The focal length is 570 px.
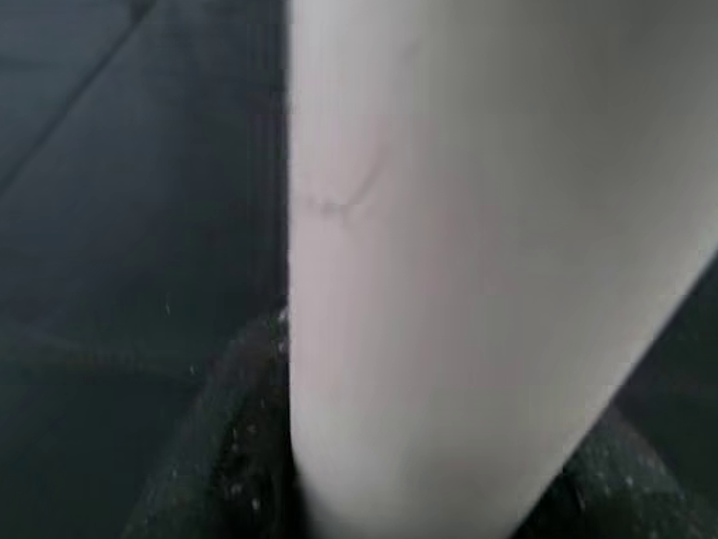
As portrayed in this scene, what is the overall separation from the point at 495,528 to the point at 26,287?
9.34 inches

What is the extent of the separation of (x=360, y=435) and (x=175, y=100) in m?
0.353

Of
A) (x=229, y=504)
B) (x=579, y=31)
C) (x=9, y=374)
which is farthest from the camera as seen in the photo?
(x=9, y=374)

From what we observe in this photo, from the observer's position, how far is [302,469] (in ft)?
0.206

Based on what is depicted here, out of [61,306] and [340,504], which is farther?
[61,306]

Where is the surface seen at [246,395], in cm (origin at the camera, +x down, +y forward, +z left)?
(1.4, 6.5, 1.3)

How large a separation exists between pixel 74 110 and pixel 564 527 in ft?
1.188

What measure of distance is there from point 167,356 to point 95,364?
27mm

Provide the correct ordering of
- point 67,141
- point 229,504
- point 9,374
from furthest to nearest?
point 67,141 > point 9,374 > point 229,504

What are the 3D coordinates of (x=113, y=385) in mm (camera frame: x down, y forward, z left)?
(44, 212, 93)

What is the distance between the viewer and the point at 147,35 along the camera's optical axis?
419 mm

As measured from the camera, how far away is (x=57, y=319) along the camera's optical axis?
0.229 meters

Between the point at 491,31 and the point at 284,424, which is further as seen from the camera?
the point at 284,424

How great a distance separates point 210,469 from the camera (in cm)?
5.9

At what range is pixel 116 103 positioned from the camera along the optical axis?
35.1 cm

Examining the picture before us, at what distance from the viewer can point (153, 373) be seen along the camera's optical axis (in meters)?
0.218

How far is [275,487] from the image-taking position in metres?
0.061

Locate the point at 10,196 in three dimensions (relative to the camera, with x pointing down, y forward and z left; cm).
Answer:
(-3.6, 27.9, 17.5)

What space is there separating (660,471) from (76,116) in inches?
14.06

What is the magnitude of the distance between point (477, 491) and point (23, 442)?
190 mm

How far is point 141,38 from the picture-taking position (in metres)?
0.415

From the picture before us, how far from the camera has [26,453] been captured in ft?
0.621

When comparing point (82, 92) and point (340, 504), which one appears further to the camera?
point (82, 92)
